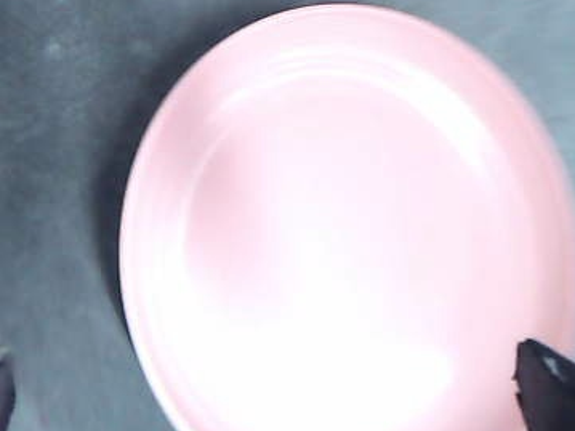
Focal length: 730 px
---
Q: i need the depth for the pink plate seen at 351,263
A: 31cm
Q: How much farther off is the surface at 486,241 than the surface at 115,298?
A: 5cm
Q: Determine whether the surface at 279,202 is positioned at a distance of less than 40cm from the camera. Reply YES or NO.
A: YES
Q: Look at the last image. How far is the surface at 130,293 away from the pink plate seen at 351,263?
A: 10cm
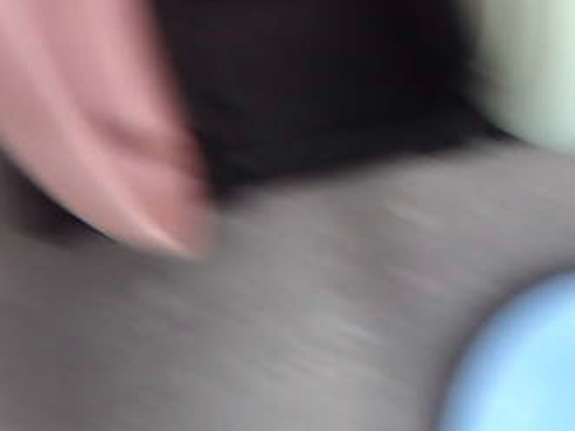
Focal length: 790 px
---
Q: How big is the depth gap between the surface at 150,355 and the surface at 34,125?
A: 12cm
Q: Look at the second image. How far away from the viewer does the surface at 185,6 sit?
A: 39cm
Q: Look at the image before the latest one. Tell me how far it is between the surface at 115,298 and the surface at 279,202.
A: 8cm
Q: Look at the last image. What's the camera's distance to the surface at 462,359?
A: 36cm
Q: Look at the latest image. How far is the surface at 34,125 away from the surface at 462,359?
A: 22cm
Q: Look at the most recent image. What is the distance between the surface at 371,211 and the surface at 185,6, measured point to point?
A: 13cm
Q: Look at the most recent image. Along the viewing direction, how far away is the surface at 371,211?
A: 38cm
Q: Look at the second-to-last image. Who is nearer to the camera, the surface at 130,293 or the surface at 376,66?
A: The surface at 130,293
